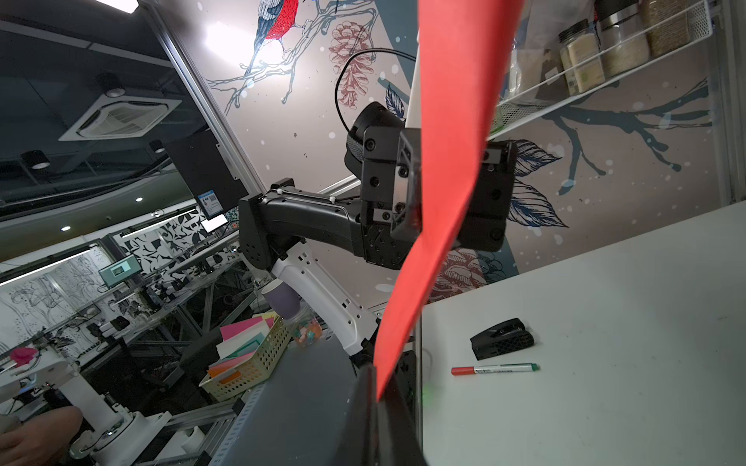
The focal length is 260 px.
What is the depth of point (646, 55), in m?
0.451
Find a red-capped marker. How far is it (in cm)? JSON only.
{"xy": [494, 368], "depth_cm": 45.8}
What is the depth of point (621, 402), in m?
0.342
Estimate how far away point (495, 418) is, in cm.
39.5
